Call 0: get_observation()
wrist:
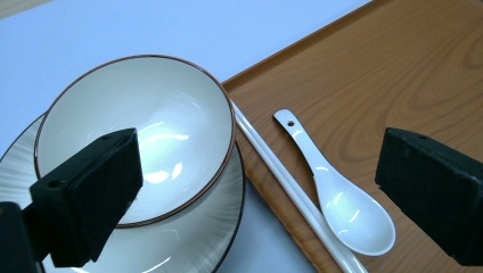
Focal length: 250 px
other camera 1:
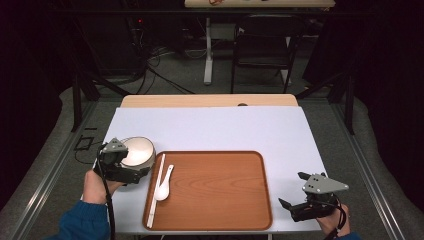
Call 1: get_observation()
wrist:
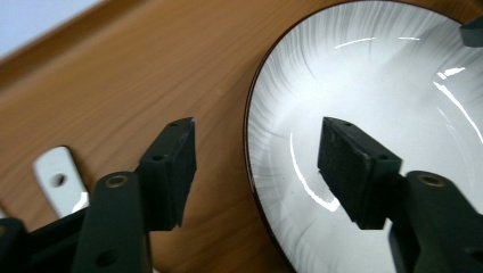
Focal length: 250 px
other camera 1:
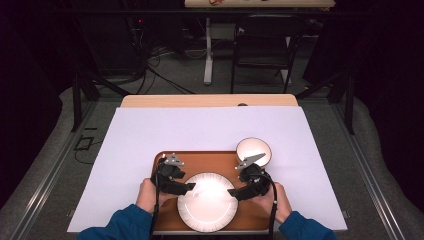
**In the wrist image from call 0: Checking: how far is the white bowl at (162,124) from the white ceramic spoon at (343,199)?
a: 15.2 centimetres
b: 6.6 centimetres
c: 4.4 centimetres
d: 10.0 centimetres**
a

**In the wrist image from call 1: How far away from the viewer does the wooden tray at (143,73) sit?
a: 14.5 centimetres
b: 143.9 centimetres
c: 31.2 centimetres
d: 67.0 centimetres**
a

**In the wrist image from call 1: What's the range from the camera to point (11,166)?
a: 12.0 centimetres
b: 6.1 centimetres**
a

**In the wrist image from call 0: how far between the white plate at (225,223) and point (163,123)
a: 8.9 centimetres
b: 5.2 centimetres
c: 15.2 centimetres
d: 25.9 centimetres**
a

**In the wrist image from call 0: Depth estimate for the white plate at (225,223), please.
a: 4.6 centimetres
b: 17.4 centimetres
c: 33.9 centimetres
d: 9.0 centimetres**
b

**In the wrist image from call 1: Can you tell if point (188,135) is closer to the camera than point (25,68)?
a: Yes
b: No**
a

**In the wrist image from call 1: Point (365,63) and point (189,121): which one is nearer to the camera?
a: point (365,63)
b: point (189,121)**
b

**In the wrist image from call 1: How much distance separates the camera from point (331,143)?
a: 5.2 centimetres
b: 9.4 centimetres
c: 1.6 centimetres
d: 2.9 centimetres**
b

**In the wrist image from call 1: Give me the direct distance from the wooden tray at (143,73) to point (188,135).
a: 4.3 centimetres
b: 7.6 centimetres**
b

